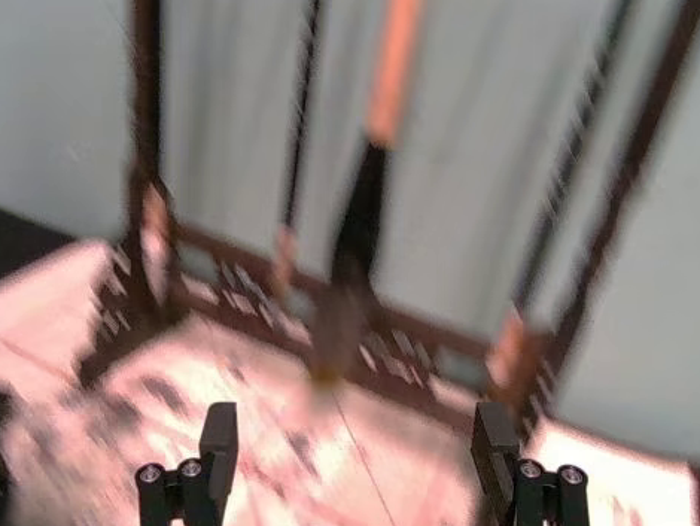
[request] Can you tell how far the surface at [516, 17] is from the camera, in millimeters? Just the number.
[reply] 369
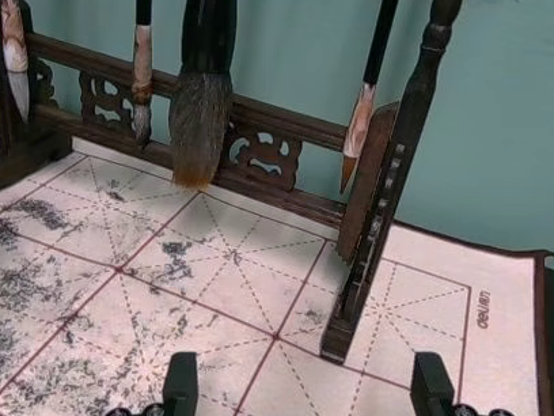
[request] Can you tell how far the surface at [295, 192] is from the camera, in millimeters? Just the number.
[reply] 298
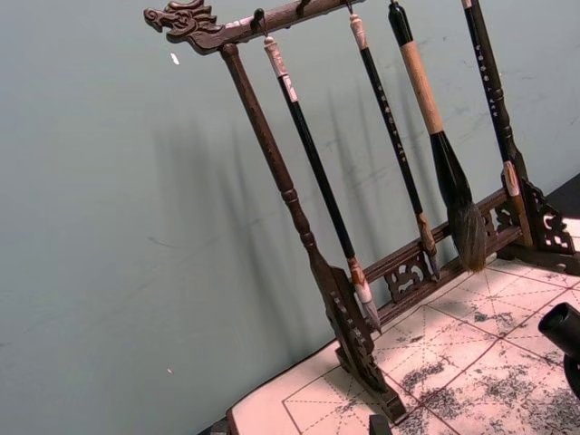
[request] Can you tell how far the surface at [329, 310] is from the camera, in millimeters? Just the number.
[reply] 385
